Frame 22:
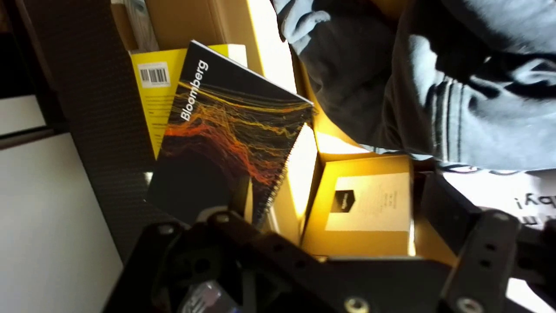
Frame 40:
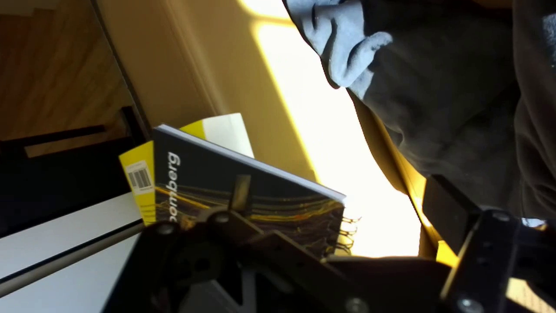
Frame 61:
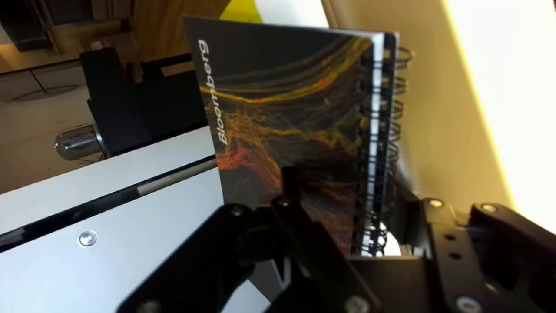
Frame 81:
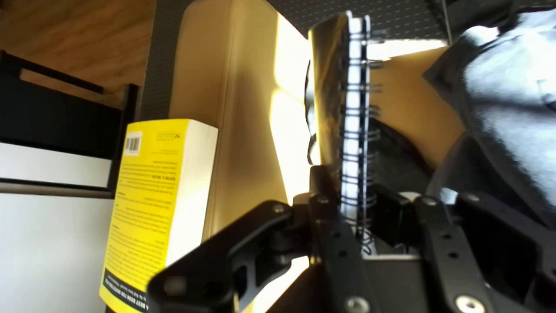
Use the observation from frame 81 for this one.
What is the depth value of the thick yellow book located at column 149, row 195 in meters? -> Estimated at 0.328 m.
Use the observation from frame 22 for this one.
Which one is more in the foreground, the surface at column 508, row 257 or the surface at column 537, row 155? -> The surface at column 508, row 257 is nearer.
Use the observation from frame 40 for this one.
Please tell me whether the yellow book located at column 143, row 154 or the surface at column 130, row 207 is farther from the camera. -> The farther one is the surface at column 130, row 207.
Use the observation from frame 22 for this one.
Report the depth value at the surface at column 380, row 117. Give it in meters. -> 0.535 m.
